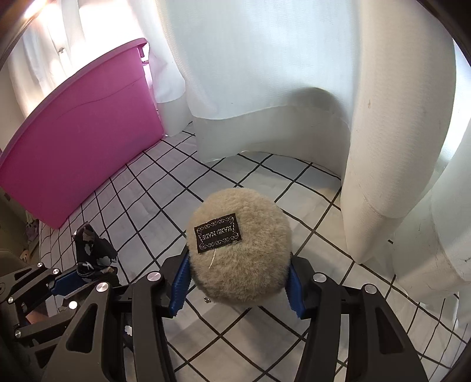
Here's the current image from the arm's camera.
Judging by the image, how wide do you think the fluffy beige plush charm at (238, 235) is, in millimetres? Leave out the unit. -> 56
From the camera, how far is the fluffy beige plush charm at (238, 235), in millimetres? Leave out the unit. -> 89
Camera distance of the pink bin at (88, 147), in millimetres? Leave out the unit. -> 197
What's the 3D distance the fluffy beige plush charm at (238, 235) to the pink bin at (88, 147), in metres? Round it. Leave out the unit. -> 0.27
